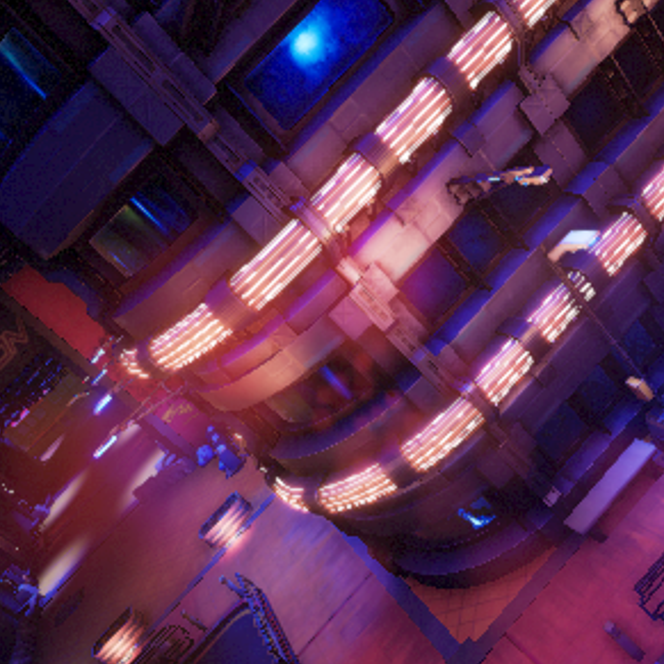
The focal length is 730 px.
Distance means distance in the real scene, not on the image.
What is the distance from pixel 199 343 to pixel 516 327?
6.13 m

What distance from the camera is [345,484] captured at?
14949 millimetres

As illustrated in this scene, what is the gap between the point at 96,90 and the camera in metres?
12.1

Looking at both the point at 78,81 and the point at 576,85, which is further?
the point at 576,85

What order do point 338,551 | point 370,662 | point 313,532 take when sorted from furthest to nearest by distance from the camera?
point 313,532
point 338,551
point 370,662

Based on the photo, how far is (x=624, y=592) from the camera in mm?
13812

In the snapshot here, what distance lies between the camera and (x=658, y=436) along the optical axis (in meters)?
15.5

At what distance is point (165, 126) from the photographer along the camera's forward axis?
12.3 m

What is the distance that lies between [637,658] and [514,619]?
10.5 ft

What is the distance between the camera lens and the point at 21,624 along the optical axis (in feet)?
120

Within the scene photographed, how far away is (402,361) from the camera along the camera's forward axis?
48.2ft

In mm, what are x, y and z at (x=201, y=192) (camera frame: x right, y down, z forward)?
(-2253, -2367, 13292)

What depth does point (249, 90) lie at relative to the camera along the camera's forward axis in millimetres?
13582

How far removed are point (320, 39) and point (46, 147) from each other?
16.9 ft

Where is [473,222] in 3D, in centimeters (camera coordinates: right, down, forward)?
(295, -218, 1525)

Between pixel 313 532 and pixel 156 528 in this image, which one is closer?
pixel 313 532

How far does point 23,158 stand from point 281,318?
503cm

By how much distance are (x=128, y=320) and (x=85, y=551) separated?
3056 cm

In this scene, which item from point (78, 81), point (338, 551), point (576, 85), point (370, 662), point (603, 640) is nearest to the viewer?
point (78, 81)

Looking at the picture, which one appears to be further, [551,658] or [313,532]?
[313,532]

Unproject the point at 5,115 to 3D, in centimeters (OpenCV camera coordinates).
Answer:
(-553, -360, 1319)

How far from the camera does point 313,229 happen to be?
12.6 meters

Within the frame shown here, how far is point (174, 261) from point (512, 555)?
9755mm
